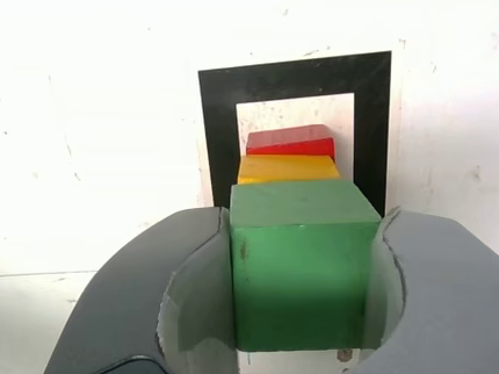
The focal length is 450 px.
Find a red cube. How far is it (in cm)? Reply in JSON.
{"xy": [311, 138], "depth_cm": 21.1}
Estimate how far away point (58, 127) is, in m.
0.249
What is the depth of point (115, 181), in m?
0.261
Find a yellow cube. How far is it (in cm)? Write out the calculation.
Position in the image: (258, 167)
Edges: (239, 169), (335, 169)
Apparent size = 335 - 239 = 96 px
Real size: about 3.8 cm
Distance from the camera = focal length * real size / apparent size = 450 * 3.8 / 96 = 17.8 cm
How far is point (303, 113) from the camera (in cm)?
23.9
